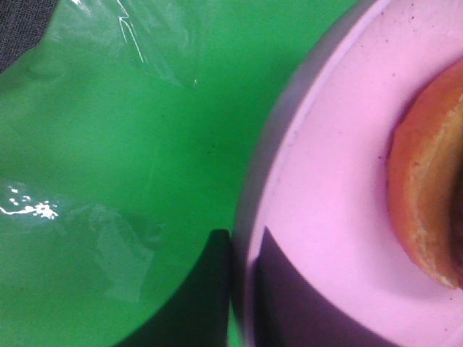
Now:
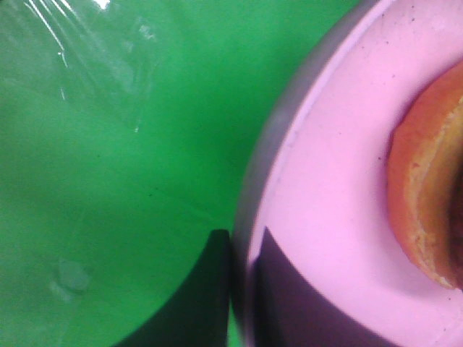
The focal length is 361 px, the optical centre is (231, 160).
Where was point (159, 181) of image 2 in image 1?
[214, 139]
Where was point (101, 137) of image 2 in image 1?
[164, 99]
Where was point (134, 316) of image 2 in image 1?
hidden
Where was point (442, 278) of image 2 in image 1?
moved
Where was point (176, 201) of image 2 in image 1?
[229, 157]
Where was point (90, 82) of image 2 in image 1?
[152, 46]
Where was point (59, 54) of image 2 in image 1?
[126, 20]
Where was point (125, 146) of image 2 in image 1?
[184, 106]
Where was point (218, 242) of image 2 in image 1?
on the gripper
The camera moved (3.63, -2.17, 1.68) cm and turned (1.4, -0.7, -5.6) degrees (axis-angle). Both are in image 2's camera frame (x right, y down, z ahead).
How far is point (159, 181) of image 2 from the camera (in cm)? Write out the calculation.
Match in image 1: (214, 139)
Lens distortion: small
With the camera's turn undone = (214, 139) rotated by (-1.4, 0.7, 5.6) degrees = (220, 146)
Disparity in x = 220 - 159 = 61 px
Pixels from centre = 220 - 231 = -11 px
Depth = (focal length · move right - pixels from centre · move ahead) / disparity = (361 · 3.63 - (-11) · 1.68) / 61 = (1310.43 - (-18.48)) / 61 = 1328.91 / 61 = 21.8 cm
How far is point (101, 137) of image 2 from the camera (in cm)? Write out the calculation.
Match in image 1: (164, 99)
Lens distortion: small
With the camera's turn undone = (164, 99) rotated by (-1.4, 0.7, 5.6) degrees = (175, 102)
Disparity in x = 175 - 101 = 74 px
Pixels from centre = 175 - 231 = -56 px
Depth = (focal length · move right - pixels from centre · move ahead) / disparity = (361 · 3.63 - (-56) · 1.68) / 74 = (1310.43 - (-94.08)) / 74 = 1404.51 / 74 = 19.0 cm
